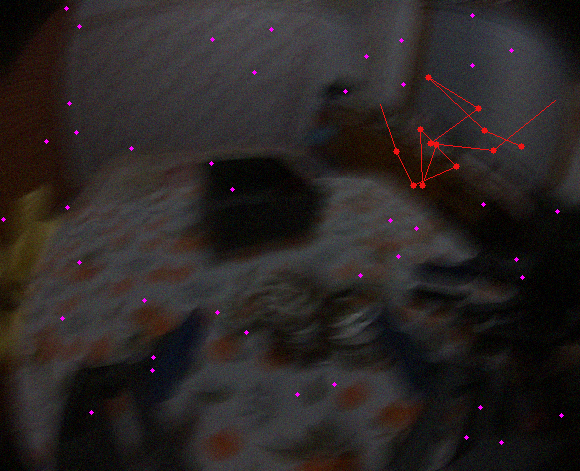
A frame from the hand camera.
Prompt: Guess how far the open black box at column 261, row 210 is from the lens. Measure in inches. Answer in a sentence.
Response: It's about 8.7 inches away.

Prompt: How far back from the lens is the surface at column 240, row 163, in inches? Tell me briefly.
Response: Roughly 11.8 inches from the viewpoint.

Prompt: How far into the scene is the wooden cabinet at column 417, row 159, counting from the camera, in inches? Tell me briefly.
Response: 48.2 inches or so.

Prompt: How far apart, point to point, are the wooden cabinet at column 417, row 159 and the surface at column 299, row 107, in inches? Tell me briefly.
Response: roughly 51.3 inches

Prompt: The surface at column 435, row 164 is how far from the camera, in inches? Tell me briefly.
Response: About 43.7 inches from the camera.

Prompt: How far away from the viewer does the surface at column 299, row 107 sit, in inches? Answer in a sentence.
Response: I'd say 75.4 inches.

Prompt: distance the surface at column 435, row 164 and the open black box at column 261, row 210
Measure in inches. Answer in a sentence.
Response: I'd say 54.2 inches.

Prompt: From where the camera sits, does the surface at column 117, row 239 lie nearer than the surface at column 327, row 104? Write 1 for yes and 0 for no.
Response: 1

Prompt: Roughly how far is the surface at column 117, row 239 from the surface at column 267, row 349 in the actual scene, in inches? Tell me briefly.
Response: Approximately 8.7 inches.

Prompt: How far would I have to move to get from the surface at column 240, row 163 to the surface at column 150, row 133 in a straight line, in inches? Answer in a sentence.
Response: I'd say 73.5 inches.

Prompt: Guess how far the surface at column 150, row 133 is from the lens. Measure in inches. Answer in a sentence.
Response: The surface at column 150, row 133 sits about 58.5 inches away.

